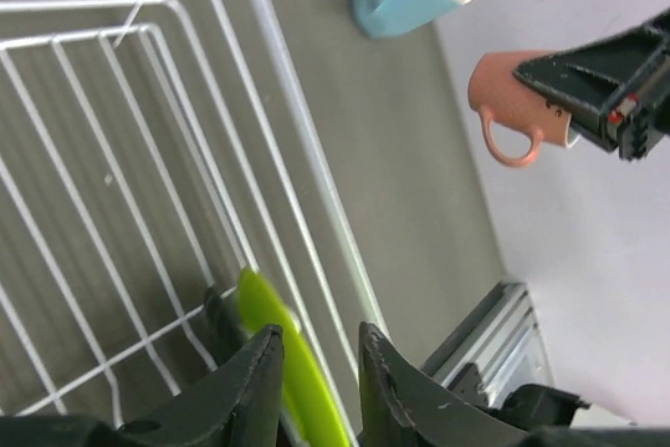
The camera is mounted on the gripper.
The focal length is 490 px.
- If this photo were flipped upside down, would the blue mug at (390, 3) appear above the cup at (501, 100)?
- No
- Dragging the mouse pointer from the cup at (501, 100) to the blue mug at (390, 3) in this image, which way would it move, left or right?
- Left
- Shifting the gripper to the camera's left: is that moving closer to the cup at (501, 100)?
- No
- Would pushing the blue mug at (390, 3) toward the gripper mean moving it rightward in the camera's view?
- No
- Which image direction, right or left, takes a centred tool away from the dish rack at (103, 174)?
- Right
